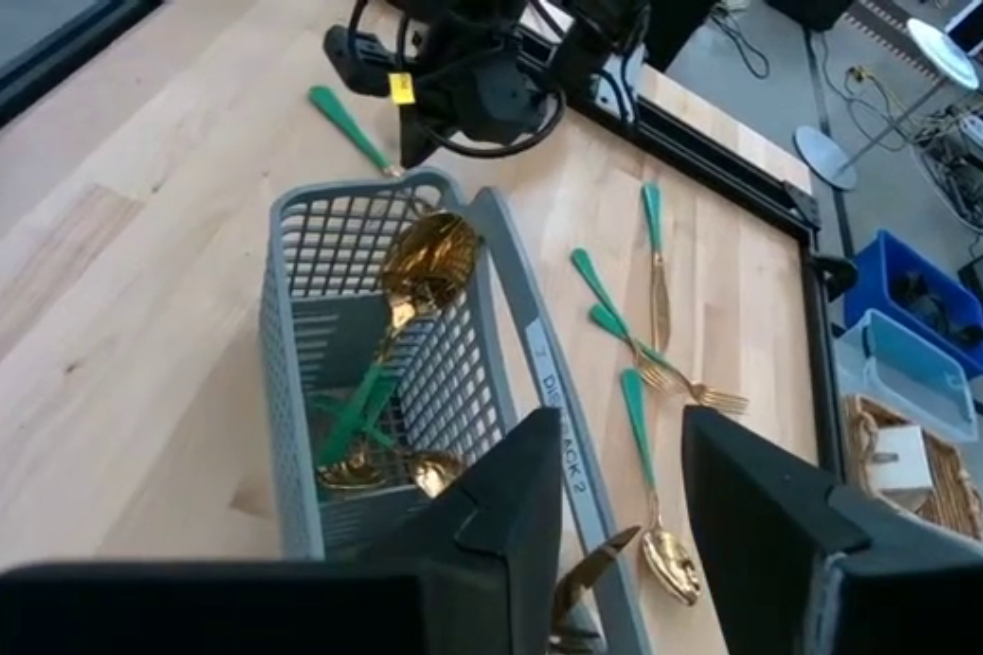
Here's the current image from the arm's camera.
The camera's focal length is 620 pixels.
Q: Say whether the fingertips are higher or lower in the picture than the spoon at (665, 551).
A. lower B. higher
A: B.
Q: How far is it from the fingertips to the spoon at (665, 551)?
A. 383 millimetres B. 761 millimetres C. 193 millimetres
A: A.
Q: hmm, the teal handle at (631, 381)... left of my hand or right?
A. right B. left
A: A.
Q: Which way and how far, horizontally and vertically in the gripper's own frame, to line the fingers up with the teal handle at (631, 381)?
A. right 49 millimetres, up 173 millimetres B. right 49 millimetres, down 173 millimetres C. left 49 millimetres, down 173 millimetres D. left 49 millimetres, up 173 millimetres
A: B.
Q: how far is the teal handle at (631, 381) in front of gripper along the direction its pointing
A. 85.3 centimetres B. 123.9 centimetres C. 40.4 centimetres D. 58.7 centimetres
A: C.
